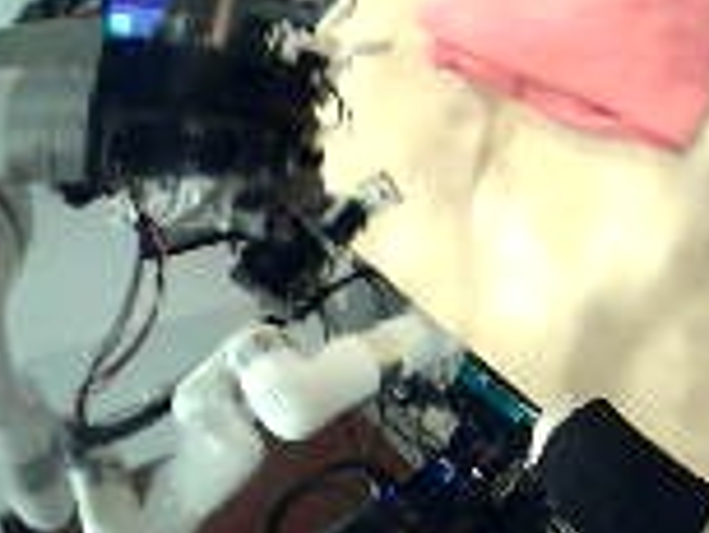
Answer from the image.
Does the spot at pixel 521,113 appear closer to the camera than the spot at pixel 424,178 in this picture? yes
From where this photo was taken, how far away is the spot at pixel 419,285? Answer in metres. 0.539
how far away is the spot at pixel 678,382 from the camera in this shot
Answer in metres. 0.240
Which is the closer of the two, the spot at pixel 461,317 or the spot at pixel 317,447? spot at pixel 461,317
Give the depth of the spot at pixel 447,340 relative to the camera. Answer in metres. 0.541
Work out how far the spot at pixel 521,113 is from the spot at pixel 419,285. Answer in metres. 0.295
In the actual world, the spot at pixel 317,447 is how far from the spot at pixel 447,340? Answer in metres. 1.466
